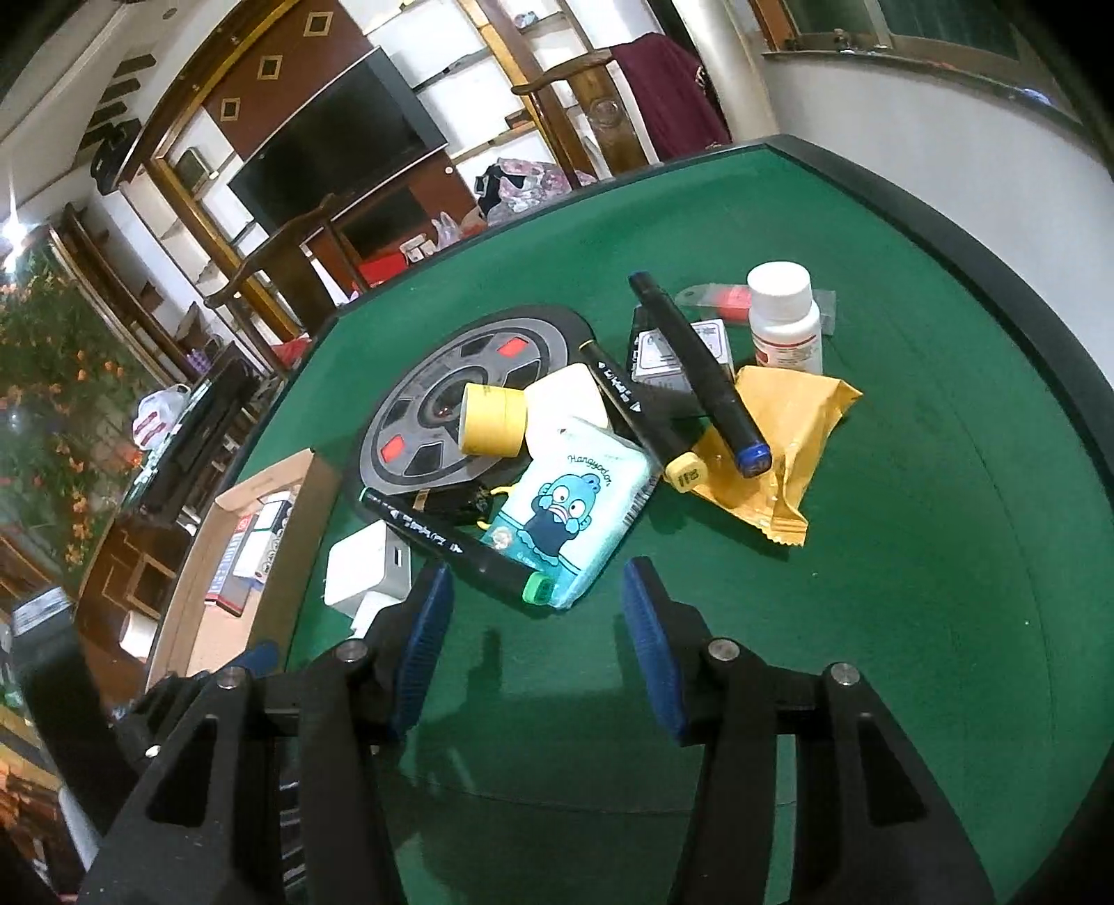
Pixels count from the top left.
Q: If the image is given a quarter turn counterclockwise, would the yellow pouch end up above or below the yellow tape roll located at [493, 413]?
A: above
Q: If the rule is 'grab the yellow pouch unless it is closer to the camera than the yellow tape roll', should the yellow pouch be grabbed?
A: no
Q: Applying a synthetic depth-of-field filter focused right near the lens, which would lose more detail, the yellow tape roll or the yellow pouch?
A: the yellow tape roll
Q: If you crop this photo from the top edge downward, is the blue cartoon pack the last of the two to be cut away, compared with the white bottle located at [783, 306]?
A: yes
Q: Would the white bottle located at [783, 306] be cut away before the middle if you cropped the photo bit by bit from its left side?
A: no
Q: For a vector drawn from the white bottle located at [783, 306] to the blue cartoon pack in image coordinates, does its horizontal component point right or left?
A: left
